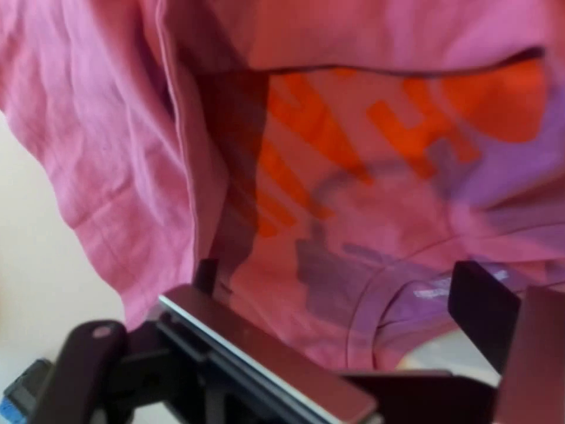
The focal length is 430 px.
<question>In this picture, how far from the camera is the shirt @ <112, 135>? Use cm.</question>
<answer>21 centimeters</answer>
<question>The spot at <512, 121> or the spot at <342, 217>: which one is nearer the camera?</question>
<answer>the spot at <512, 121></answer>
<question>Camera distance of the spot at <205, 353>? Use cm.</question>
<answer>9 centimeters</answer>
